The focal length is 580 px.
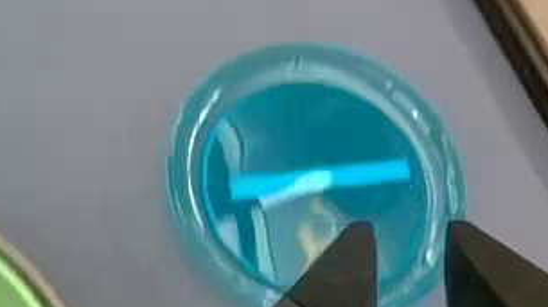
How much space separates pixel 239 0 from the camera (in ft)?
1.229

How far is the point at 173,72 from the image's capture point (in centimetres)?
33.8

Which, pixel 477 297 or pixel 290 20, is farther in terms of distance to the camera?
pixel 290 20

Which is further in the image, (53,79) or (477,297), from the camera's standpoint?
(53,79)

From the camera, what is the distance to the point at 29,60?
32.5 cm

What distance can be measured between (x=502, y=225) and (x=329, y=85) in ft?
0.436

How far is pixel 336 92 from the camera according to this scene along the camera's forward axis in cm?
34.1

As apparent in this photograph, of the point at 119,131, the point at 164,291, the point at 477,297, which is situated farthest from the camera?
the point at 119,131

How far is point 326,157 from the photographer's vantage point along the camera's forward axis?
323 mm

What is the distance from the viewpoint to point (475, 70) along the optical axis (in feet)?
1.270

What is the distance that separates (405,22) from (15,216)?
26.8cm

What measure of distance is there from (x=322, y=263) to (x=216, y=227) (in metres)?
0.211

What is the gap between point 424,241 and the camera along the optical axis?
304 millimetres

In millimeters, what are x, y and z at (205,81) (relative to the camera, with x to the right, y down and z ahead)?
(-36, -40, 328)

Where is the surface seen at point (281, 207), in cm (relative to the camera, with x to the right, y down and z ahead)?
(0.5, 2.8, 30.4)

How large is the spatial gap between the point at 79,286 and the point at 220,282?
0.062 metres

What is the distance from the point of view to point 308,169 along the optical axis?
1.041ft

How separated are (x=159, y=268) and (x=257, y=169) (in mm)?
72

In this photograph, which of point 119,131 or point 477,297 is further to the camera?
point 119,131

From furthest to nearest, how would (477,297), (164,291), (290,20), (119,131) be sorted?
(290,20) > (119,131) > (164,291) > (477,297)

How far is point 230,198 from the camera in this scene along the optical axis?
30.1cm

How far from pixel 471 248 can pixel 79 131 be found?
25.8cm

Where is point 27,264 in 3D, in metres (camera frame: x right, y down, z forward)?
(-0.099, 0.046, 0.250)
